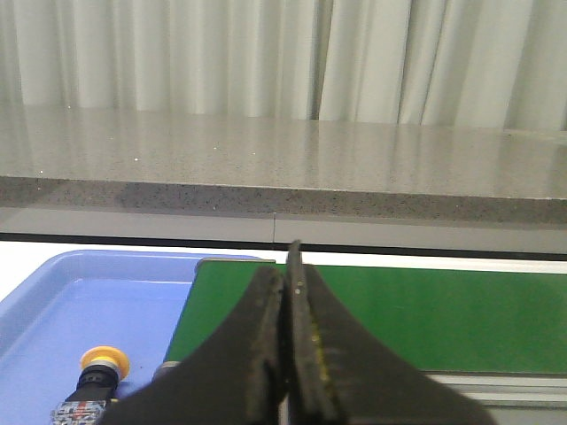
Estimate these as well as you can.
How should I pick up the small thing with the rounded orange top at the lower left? Gently, by its sides
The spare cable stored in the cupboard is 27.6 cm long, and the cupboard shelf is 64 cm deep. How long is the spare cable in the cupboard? The spare cable is 27.6 cm long.
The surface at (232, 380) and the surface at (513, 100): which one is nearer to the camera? surface at (232, 380)
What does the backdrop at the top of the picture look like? A pale, vertically ribbed surface
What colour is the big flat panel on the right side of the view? Dark green
